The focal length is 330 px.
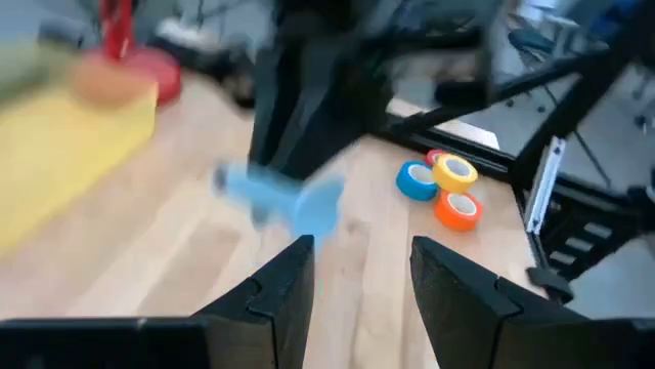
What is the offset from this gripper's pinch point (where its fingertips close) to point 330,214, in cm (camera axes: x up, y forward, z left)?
(0.7, 3.8, 1.0)

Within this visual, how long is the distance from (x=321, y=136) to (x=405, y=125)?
424 millimetres

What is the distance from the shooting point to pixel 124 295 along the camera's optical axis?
0.286m

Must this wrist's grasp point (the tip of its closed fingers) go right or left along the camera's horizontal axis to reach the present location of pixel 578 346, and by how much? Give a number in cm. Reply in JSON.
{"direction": "right", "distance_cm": 2.2}

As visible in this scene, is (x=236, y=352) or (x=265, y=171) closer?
(x=236, y=352)

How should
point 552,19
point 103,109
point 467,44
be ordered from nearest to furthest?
point 467,44
point 103,109
point 552,19

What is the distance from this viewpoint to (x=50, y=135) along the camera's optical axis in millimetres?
397

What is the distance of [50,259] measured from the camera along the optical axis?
11.51 inches

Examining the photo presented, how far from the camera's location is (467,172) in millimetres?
477

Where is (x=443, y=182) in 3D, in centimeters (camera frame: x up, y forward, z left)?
(0.7, 46.9, -16.1)

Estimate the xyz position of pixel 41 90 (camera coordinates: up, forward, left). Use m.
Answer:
(0.131, 0.441, 0.388)

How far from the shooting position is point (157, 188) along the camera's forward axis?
0.379m

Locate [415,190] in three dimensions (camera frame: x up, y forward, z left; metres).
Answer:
(-0.003, 0.474, -0.121)

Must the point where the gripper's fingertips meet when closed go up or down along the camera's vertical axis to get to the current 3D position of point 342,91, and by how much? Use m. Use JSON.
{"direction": "up", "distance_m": 0.067}

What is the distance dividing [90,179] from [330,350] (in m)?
0.304

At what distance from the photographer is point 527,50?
3.277 m

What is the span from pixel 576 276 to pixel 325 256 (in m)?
0.578

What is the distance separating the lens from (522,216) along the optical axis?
1.703 ft

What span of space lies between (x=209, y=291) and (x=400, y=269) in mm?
208

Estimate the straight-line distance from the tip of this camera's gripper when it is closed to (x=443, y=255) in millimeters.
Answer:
29

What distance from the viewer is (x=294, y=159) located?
0.158 m

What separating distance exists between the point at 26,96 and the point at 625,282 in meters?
2.440

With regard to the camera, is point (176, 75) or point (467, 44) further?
point (176, 75)

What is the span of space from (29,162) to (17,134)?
54 mm

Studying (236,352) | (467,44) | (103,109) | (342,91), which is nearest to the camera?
(236,352)

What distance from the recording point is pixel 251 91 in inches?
9.17
